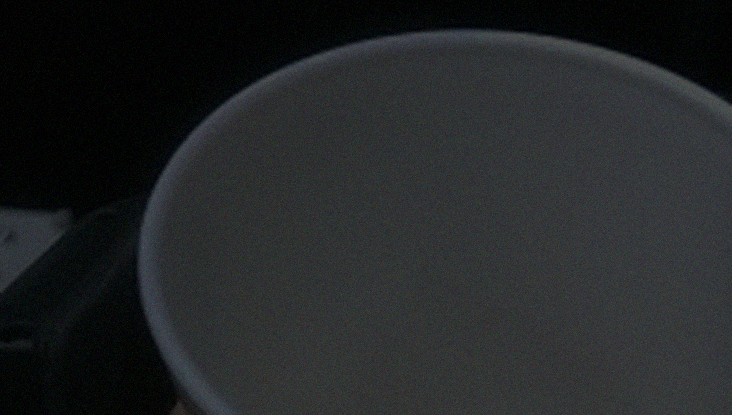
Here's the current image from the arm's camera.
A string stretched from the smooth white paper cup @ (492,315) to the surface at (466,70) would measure 4.8cm.
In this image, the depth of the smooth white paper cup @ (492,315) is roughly 13.6cm.
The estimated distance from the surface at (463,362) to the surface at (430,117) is 5.1cm.
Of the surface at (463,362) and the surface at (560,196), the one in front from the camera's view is the surface at (560,196).
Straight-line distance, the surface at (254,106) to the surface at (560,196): 4.9cm.
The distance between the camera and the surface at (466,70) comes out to 10.8cm.
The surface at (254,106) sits 9.5cm from the camera.
